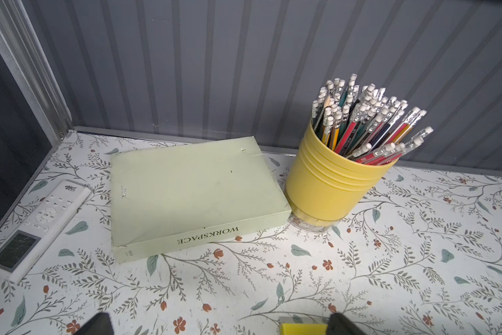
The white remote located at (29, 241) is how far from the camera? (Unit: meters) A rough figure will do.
The white remote located at (29, 241) sits 0.32 m from the camera.
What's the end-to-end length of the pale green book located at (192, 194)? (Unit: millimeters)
At full length, the pale green book located at (192, 194) measures close to 265 mm.
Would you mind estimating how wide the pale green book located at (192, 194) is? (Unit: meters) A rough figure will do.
The span of the pale green book located at (192, 194) from edge to edge is 0.17 m.
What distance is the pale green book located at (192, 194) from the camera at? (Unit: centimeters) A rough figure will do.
In this image, the depth of the pale green book located at (192, 194) is roughly 36 cm.
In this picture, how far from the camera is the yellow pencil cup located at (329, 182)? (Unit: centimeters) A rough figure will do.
Seen from the camera, the yellow pencil cup located at (329, 182) lies at a depth of 30 cm.
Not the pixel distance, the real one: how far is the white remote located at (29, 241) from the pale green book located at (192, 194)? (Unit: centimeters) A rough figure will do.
The direct distance between the white remote located at (29, 241) and the pale green book located at (192, 194) works out to 24 cm.
